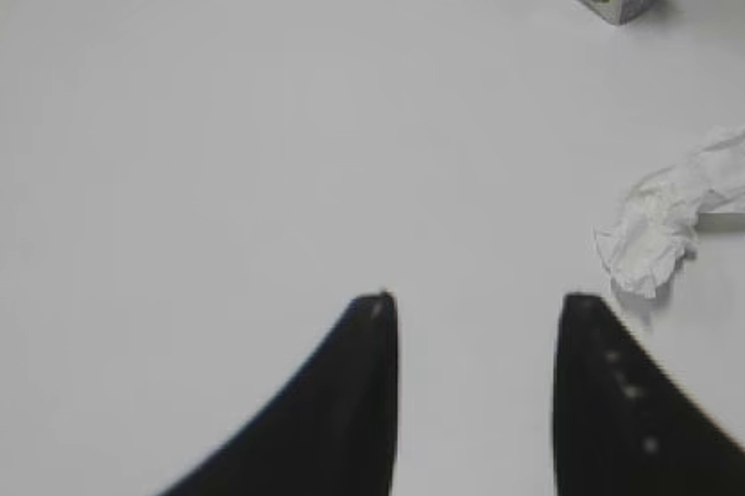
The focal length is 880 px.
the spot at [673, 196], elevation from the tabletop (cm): 1.7
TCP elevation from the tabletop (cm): 24.3
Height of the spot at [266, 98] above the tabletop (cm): 0.0
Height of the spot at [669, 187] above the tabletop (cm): 1.6
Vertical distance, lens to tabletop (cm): 35.4
